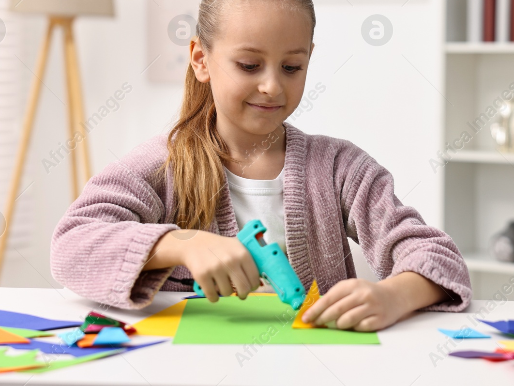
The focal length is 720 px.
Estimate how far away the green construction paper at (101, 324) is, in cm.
79.0
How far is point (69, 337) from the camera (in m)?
0.735
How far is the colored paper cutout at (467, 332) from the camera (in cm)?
79.2
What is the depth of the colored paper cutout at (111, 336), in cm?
73.7
